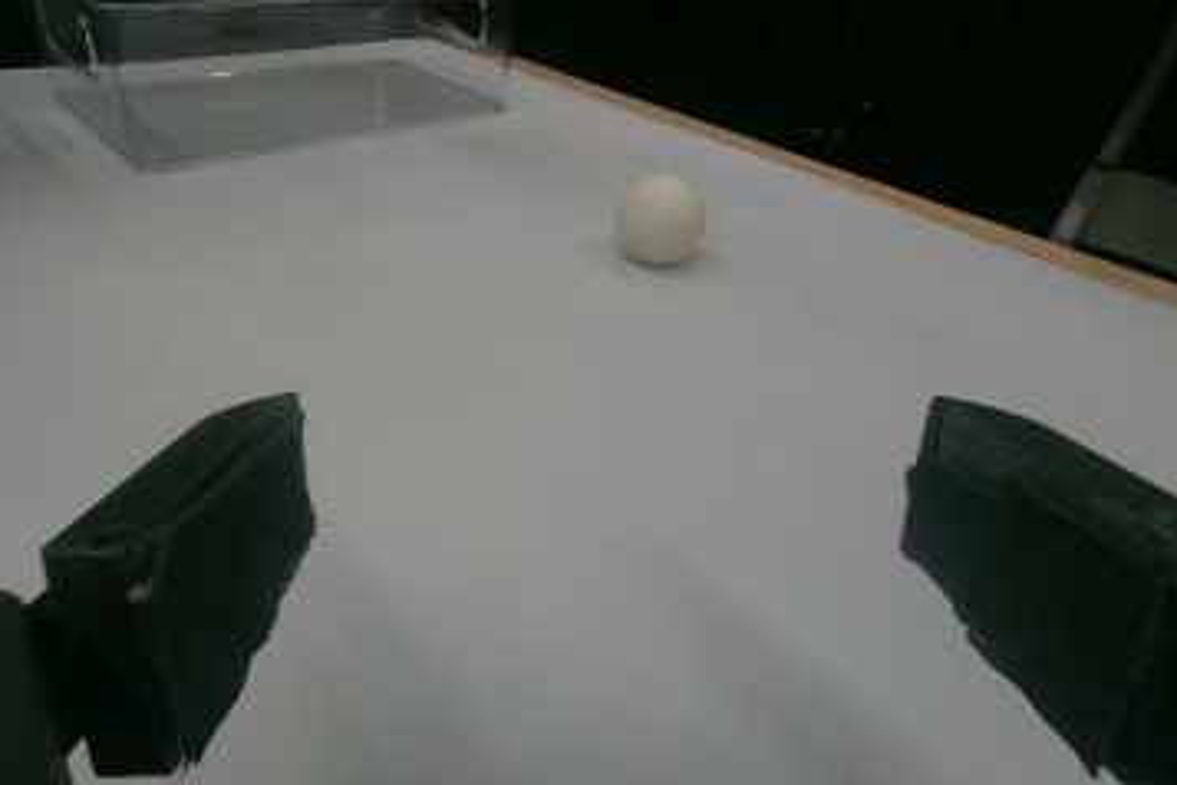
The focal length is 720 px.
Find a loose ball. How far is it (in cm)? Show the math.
Location: (664, 216)
Endpoints: (661, 173), (661, 268)
Size in pixels = 268 - 173 = 95 px
Actual size ≈ 4.1 cm
Depth = focal length * actual size / size in pixels = 720 * 4.1 / 95 = 31.1 cm
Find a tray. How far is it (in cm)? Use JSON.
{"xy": [281, 80], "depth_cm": 38.7}
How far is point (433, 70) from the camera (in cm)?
44.4
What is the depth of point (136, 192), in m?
0.347
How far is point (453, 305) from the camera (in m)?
0.285
